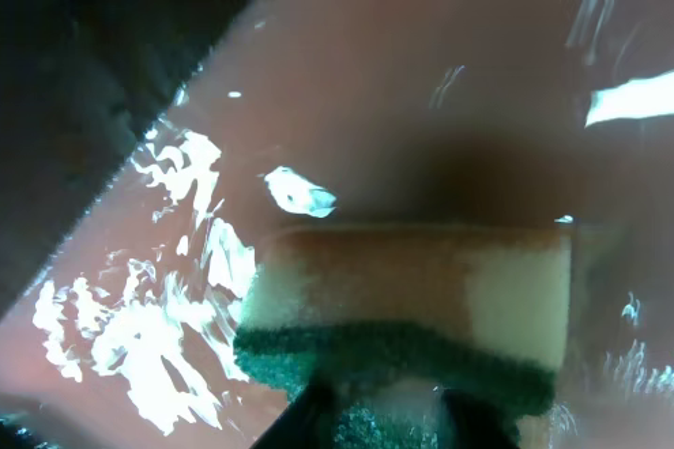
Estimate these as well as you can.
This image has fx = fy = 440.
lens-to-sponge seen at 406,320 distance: 78 millimetres.
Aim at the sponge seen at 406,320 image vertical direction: Up.
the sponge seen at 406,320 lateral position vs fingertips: 4 millimetres right.
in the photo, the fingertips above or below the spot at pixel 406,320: Below.
